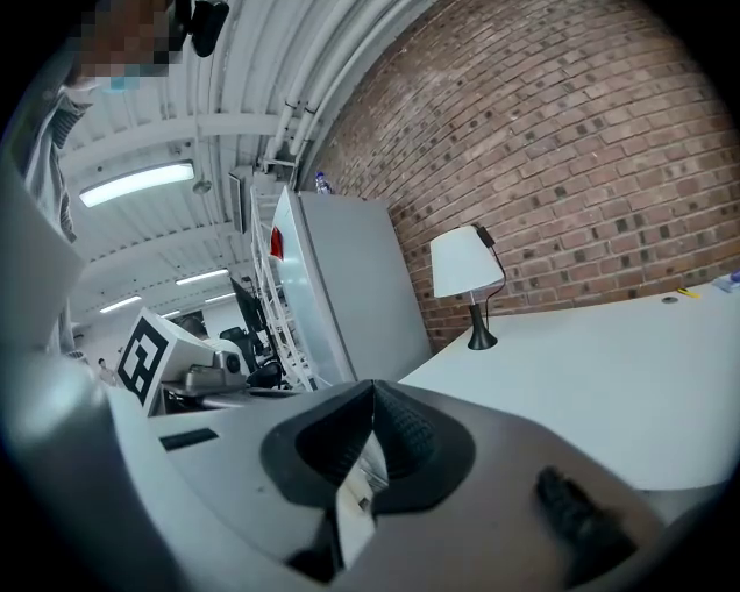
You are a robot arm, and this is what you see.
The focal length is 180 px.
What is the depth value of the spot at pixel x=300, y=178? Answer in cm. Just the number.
184.0
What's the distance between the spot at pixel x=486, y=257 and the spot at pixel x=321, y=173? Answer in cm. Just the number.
90.9
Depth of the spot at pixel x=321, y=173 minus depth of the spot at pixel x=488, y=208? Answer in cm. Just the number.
21.9
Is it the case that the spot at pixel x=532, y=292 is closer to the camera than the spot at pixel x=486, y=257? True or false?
false
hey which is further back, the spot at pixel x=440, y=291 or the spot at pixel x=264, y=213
spot at pixel x=264, y=213
